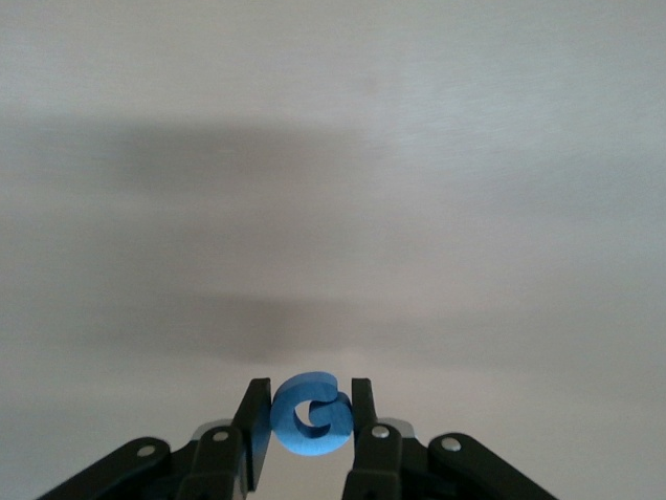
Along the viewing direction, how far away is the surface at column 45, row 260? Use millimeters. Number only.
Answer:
211
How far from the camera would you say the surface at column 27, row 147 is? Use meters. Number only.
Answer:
0.196
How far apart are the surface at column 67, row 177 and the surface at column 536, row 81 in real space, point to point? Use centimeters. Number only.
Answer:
23.5
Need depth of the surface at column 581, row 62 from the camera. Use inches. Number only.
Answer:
7.6
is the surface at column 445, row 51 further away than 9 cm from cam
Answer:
yep
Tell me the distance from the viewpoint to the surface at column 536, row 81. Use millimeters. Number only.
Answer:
194
